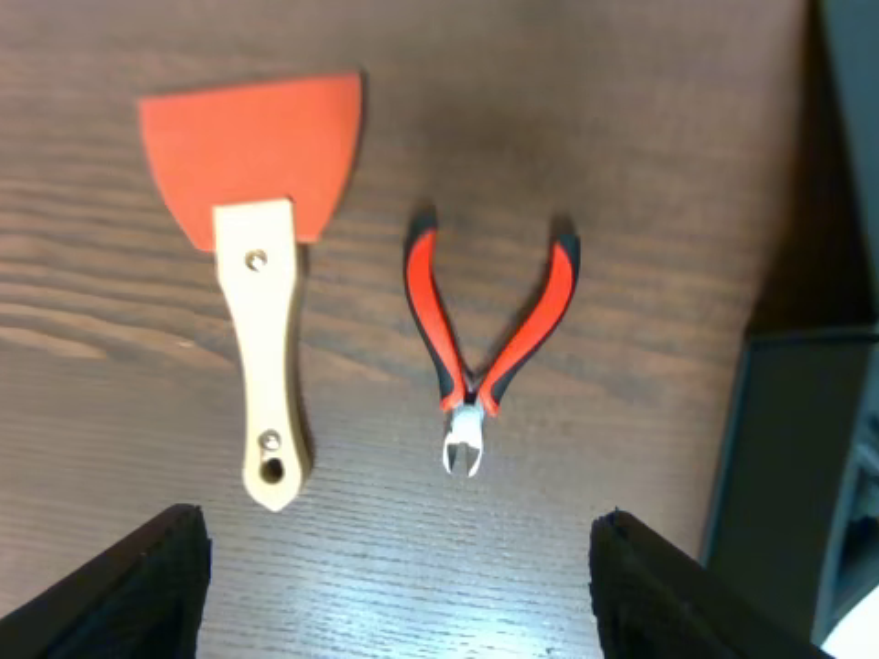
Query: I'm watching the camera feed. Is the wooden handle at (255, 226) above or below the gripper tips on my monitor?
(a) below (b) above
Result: (b) above
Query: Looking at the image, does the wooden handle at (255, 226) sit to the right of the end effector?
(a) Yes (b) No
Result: (b) No
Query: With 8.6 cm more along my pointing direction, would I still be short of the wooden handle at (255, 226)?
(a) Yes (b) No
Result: (a) Yes
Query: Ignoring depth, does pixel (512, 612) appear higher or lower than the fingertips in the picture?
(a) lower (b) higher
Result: (a) lower
